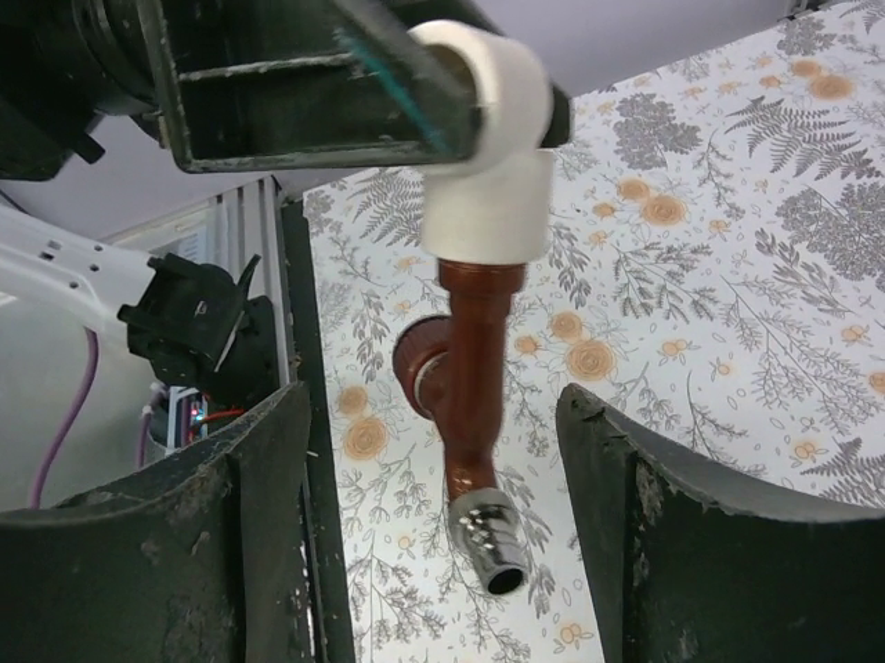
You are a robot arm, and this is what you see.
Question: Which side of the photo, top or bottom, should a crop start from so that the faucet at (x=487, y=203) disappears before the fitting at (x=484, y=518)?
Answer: top

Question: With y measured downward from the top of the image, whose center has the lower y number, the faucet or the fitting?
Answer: the faucet

